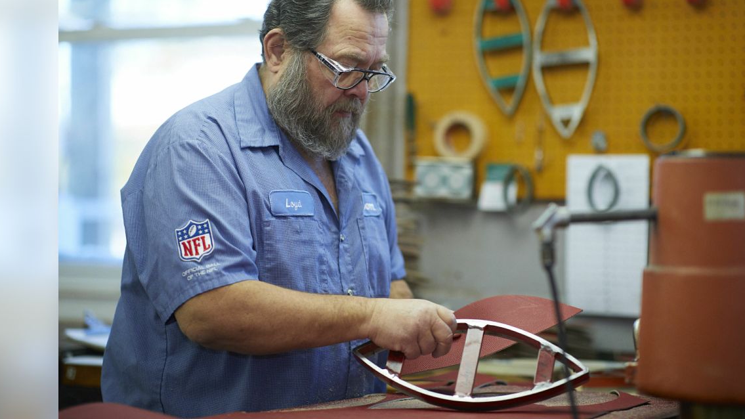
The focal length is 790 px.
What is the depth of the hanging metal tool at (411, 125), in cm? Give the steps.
Edges: (411, 92), (410, 168)
True size across the view ≈ 29.8 cm
Apparent size = √((411 − 410)² + (168 − 92)²) = 76 px
Distance = focal length × true size / apparent size = 790 × 29.8 / 76 = 309.8 cm
